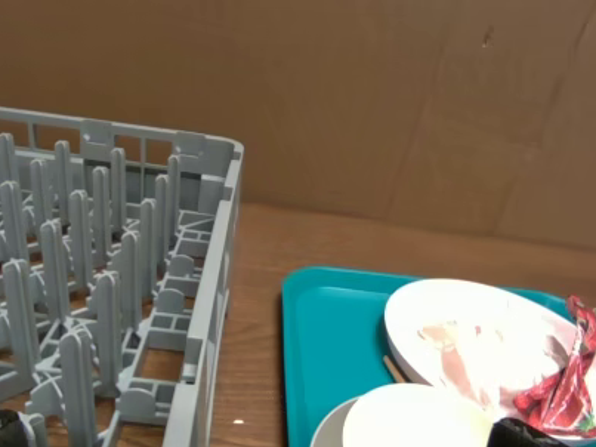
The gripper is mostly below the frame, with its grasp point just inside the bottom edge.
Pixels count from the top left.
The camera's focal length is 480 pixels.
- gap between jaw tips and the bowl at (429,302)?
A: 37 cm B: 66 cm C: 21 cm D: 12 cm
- A: 37 cm
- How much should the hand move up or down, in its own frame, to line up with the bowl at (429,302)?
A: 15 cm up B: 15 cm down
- B: 15 cm down
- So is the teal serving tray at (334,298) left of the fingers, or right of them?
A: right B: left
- A: right
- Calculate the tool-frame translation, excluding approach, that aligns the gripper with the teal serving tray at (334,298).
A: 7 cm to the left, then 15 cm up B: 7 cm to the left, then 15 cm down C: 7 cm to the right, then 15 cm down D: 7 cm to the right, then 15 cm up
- C: 7 cm to the right, then 15 cm down
